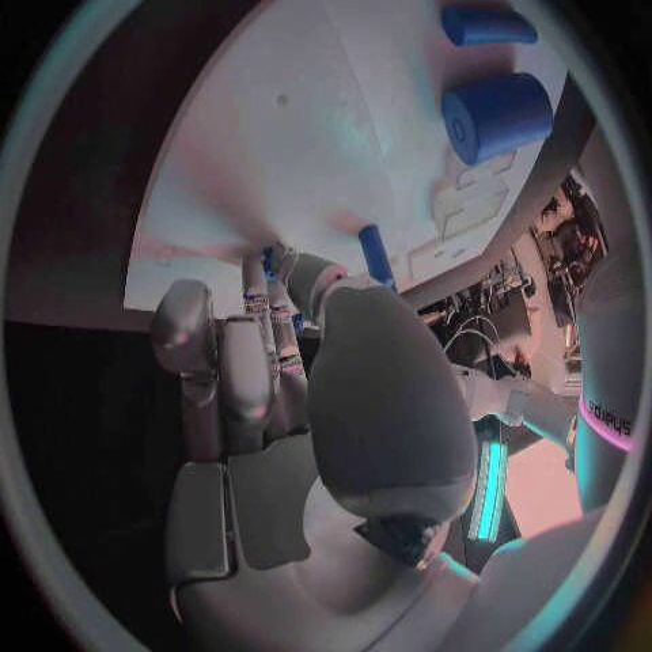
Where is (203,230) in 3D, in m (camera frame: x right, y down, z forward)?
(-0.072, -0.046, 0.091)

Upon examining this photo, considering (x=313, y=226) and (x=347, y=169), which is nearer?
(x=347, y=169)

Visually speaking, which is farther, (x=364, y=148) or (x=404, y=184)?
(x=404, y=184)

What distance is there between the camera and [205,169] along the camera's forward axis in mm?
62

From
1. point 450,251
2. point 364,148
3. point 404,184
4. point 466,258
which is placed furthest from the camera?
point 466,258

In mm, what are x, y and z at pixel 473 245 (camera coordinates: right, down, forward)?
(240, -102, 221)

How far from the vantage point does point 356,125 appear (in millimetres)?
66

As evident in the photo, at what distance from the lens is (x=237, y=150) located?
61 mm

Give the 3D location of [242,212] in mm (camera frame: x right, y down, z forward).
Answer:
(-46, -52, 92)

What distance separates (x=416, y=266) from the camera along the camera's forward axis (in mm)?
240

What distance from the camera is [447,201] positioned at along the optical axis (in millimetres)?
116

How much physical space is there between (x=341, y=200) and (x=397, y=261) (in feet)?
0.435

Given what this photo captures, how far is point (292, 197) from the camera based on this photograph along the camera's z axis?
0.314ft

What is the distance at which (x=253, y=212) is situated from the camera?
9.5 cm

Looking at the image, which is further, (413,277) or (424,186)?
(413,277)

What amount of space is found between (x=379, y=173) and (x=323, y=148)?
40 mm

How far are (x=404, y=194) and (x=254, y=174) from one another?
103mm

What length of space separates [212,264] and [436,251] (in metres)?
0.249

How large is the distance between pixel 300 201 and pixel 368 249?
0.180 ft

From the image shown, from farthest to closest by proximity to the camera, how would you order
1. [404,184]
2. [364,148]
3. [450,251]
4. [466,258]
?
1. [466,258]
2. [450,251]
3. [404,184]
4. [364,148]

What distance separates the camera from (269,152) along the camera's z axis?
0.068 metres

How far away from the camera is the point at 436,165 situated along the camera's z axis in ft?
0.303

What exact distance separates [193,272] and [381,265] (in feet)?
0.466
